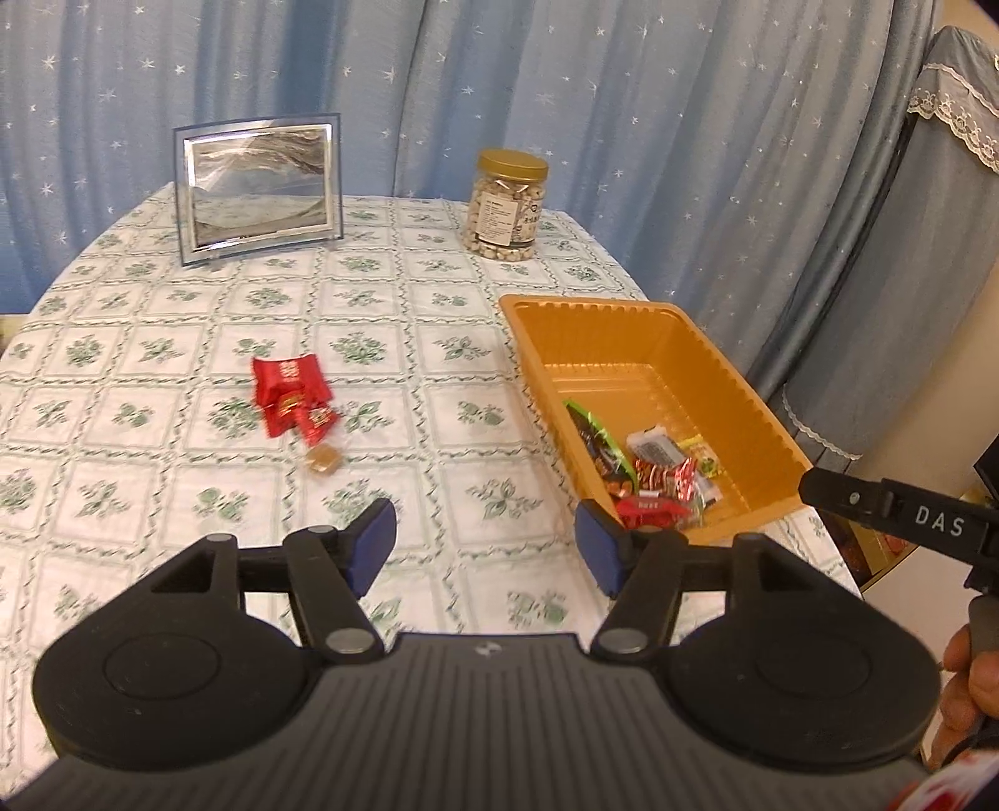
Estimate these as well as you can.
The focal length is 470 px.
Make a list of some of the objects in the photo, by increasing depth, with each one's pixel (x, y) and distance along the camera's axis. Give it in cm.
1. red candy packet: [635, 512], 26.8 cm
2. small brown candy: [323, 459], 31.5 cm
3. red candy packet: [684, 474], 32.9 cm
4. green snack packet: [619, 476], 33.6 cm
5. red candy packet: [290, 393], 34.2 cm
6. yellow candy packet: [708, 465], 38.1 cm
7. silver picture frame: [242, 186], 47.5 cm
8. orange plastic bin: [636, 366], 49.2 cm
9. plastic jar: [508, 193], 56.8 cm
10. blue curtain: [711, 147], 79.8 cm

